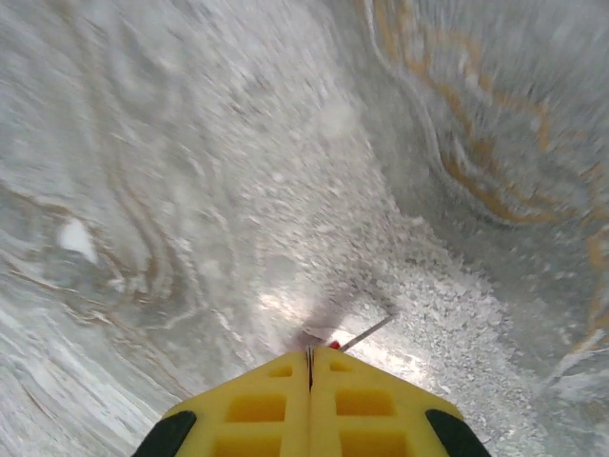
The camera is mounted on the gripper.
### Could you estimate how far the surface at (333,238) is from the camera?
roughly 4.9 in

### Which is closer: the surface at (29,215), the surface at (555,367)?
the surface at (555,367)

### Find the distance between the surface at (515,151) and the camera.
roughly 3.9 in

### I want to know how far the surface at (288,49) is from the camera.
roughly 4.5 in

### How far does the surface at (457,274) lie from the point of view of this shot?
roughly 4.5 in

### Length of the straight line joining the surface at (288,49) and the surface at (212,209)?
roughly 2.4 in

